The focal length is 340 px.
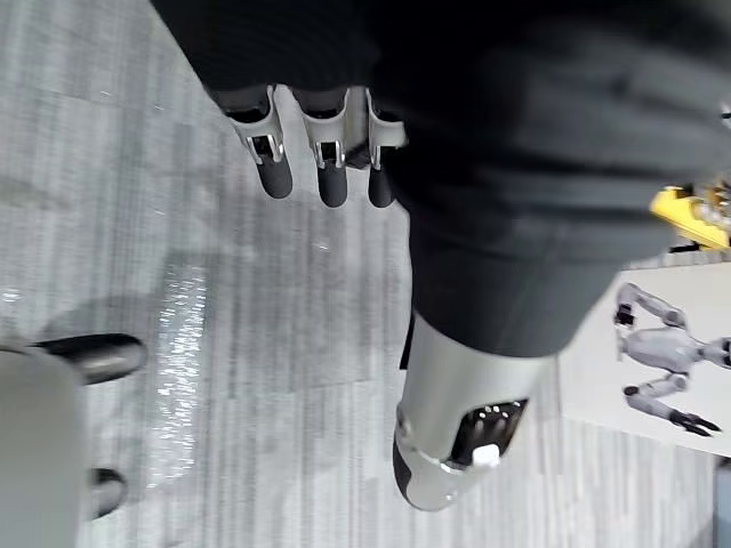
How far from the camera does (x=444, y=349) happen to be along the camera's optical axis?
0.075 meters

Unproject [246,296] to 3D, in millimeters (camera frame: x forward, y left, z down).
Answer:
(583, 221, 22)

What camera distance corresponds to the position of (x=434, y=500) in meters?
0.121

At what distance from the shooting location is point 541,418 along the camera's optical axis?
1.038m

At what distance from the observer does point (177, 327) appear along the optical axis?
1.803 ft

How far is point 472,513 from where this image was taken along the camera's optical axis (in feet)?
2.783

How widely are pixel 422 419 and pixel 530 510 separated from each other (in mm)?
1145

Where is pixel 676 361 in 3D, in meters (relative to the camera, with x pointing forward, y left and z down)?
(0.885, -0.773, 0.201)

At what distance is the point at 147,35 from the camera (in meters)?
0.551

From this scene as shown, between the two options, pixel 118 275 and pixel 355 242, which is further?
pixel 355 242

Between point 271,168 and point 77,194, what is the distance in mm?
519

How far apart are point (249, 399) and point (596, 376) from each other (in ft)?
3.314

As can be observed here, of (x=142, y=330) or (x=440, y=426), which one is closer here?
(x=440, y=426)

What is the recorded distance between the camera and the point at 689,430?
85.9 cm

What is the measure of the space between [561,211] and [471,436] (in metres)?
0.056

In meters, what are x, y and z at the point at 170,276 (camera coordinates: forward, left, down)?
(0.549, 0.328, -0.010)

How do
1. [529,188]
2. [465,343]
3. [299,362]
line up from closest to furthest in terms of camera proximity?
[529,188] → [465,343] → [299,362]

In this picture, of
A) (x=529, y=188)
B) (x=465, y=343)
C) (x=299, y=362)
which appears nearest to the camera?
(x=529, y=188)

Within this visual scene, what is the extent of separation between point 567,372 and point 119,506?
1185 mm

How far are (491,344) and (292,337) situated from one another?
23.21 inches

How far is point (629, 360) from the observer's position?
98.1 centimetres

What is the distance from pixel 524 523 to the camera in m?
0.949

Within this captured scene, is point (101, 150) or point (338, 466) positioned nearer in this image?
point (101, 150)
